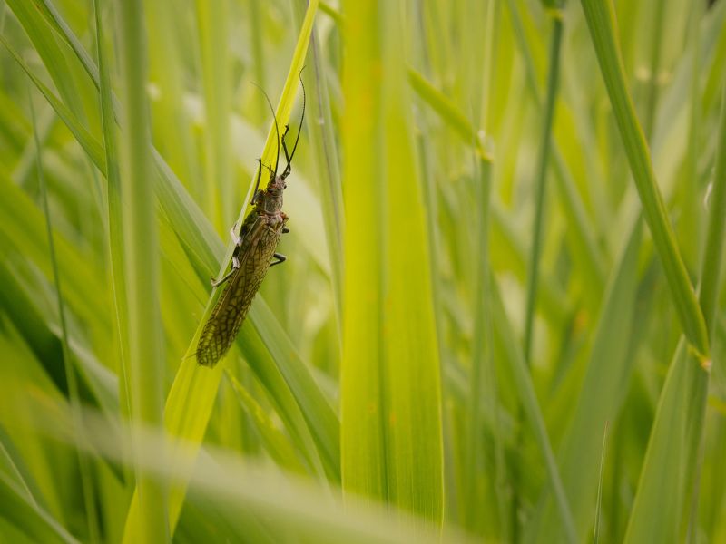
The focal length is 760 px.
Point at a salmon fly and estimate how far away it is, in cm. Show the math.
Location: (248, 256)
Edge pixels: (210, 364), (302, 87)
Span in the image = sqrt((302 - 210)^2 + (364 - 87)^2) = 292 px
Real span ≈ 5.8 cm
Depth = focal length * real span / span in the image = 760 * 5.8 / 292 = 15.1 cm
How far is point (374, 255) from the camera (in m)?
0.098
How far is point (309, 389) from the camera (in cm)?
12.5
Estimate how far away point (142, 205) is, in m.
0.089
